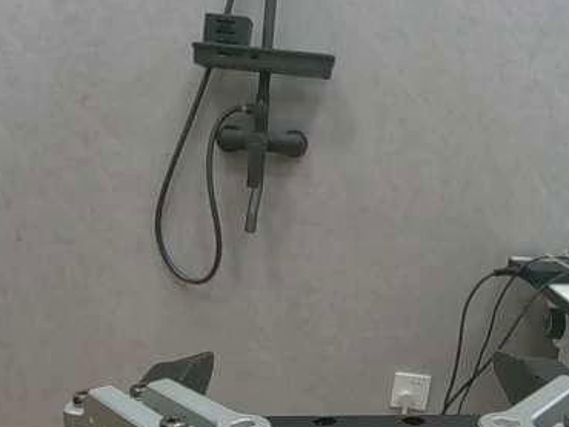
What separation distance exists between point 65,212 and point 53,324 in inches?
10.50

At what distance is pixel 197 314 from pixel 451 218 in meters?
0.616

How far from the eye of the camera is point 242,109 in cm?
126.9

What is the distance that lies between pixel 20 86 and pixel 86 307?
509 mm

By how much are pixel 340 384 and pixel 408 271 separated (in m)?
0.314

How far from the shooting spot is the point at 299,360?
140.6 cm

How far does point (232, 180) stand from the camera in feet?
4.417

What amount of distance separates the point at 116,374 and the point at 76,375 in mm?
95

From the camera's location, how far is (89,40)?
1.321 m

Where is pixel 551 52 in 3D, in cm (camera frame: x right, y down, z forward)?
(57.3, -34.5, 126.9)

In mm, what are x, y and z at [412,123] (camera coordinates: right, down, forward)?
(280, -196, 1309)

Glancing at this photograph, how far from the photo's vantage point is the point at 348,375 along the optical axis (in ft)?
4.611

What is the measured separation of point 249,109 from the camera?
1257 mm

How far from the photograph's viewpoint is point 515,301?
1339mm

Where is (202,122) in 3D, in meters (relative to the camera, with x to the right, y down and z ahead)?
(-0.176, -0.197, 1.326)

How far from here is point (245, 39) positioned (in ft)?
3.978

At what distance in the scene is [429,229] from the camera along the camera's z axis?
1343 mm

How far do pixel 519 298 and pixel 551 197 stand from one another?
0.240 metres
